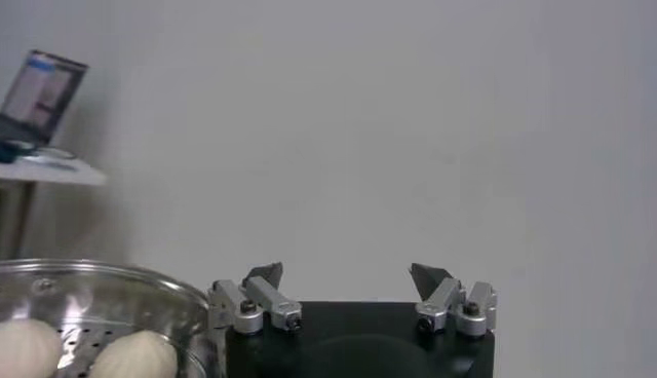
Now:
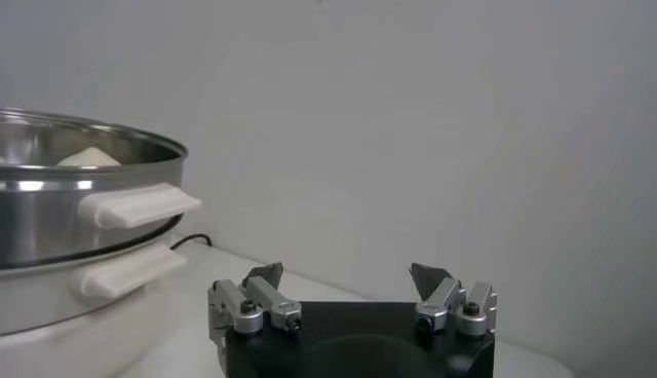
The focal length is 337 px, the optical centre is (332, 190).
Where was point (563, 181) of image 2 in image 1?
out of view
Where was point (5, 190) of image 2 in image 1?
out of view
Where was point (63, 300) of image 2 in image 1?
out of view
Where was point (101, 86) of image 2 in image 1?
[215, 203]
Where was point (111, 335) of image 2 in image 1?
out of view
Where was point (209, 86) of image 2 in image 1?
[310, 228]
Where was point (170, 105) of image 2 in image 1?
[269, 237]
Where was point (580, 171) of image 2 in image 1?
out of view
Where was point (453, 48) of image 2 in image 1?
out of view
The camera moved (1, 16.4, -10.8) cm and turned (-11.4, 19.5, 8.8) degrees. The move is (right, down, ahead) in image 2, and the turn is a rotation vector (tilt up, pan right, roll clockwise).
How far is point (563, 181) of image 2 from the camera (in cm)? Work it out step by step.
Match in image 1: out of view, so can't triangulate
Depth by eye ≈ 46.8 cm
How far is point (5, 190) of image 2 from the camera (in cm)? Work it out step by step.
Match in image 1: out of view, so can't triangulate
Depth by eye ≈ 21.8 cm
